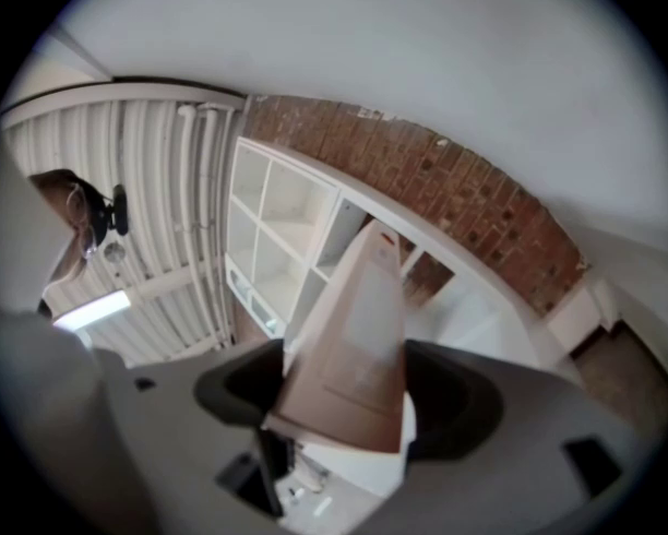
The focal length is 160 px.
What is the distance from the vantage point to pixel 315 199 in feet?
2.430

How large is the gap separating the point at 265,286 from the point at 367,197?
0.778 meters

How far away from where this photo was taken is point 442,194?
504 millimetres

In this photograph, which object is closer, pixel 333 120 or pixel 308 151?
pixel 333 120

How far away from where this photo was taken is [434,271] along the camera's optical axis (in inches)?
23.98

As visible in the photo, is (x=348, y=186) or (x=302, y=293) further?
(x=302, y=293)

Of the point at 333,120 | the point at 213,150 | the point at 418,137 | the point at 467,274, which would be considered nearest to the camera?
the point at 467,274

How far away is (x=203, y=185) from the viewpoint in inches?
40.81

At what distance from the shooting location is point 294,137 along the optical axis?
2.527ft

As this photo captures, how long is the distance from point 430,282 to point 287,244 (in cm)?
60.2

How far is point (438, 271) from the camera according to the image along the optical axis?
601 millimetres

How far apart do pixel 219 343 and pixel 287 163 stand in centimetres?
352.2

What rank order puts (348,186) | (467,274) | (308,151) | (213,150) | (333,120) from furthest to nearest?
(213,150), (308,151), (333,120), (348,186), (467,274)

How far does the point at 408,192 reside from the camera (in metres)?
0.572

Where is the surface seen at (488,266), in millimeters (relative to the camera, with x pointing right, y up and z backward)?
(581, -2, -479)

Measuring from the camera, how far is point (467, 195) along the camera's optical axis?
45.4 cm

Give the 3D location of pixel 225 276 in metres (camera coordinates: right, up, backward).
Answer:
(-1.397, -0.125, -1.910)

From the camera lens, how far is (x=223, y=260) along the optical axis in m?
1.728

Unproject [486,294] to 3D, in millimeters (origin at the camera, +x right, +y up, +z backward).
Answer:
(334, -61, -280)

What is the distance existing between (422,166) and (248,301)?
118.0 cm

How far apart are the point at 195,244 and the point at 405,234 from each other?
204.9cm

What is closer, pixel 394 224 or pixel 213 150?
pixel 394 224

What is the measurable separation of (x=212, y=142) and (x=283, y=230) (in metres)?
1.029
